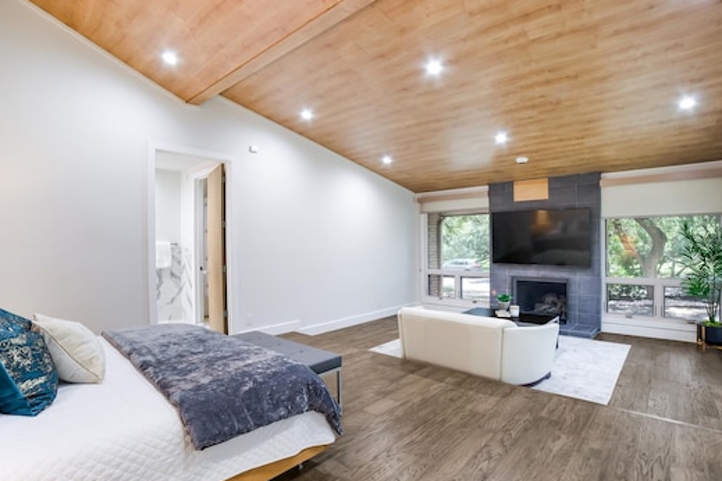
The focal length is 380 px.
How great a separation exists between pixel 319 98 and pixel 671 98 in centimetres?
356

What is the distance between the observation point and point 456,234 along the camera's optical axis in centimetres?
742

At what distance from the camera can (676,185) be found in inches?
190

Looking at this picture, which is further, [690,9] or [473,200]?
[473,200]

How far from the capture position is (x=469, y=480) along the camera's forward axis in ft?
6.49

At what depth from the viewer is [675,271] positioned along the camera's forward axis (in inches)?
193

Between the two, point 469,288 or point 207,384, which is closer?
point 207,384

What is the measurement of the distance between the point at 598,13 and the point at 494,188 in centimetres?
404

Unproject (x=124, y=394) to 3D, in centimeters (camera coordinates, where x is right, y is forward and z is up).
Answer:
(-114, 193, -75)

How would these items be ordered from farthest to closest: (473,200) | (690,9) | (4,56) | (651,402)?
(473,200)
(4,56)
(651,402)
(690,9)

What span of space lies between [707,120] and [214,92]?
5.14m

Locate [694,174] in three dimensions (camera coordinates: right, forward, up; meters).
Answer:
(4.38, 4.63, 0.87)

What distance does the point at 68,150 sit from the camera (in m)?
3.83

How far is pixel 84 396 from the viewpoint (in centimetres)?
189

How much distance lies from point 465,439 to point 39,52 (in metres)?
4.84

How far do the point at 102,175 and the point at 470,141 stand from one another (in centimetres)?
418

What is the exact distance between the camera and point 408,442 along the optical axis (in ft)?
7.89

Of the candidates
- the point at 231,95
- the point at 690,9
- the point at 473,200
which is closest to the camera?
the point at 690,9

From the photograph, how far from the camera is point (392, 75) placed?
3.80 metres

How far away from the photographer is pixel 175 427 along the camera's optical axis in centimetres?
167

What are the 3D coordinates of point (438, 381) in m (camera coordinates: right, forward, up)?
(0.74, 3.43, -1.32)

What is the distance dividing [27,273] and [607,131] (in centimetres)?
598

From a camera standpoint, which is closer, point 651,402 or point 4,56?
point 651,402
